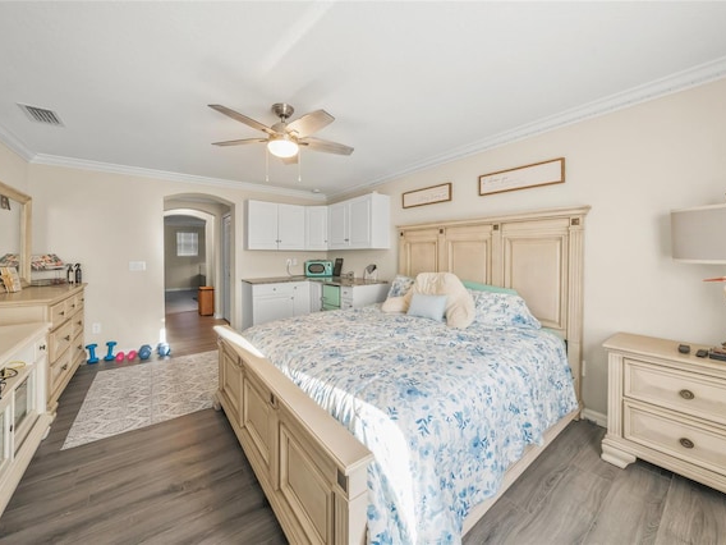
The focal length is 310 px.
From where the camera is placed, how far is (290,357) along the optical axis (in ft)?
6.02

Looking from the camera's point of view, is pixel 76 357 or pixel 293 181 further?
pixel 293 181

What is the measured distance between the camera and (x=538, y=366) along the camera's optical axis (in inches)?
76.3

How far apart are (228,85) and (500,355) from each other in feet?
8.09

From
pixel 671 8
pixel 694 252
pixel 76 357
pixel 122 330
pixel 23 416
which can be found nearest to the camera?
pixel 671 8

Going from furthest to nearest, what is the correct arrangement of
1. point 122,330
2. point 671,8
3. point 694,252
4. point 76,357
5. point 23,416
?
point 122,330 → point 76,357 → point 23,416 → point 694,252 → point 671,8

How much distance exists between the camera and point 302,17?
1502 millimetres

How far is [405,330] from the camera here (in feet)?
7.71

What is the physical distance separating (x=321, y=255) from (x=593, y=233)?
4395 millimetres

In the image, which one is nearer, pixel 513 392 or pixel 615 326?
pixel 513 392

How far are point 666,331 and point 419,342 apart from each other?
173 cm

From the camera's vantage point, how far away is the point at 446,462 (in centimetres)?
125

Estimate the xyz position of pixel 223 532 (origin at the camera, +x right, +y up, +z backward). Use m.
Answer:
(-0.68, -1.26, -1.52)

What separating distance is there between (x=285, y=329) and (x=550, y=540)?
1.96 m

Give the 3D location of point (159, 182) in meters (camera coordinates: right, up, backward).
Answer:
(-2.79, 1.24, -4.35)

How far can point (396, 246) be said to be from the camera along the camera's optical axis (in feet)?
14.1

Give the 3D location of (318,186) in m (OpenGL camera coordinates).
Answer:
(-0.71, 1.42, -5.08)

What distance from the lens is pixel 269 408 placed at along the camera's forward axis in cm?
163

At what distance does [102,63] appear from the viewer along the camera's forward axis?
1.89 m

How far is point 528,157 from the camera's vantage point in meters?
2.79

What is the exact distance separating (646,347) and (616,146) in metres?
1.49

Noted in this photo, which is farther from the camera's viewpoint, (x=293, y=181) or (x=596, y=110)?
(x=293, y=181)

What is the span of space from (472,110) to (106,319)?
16.2 feet
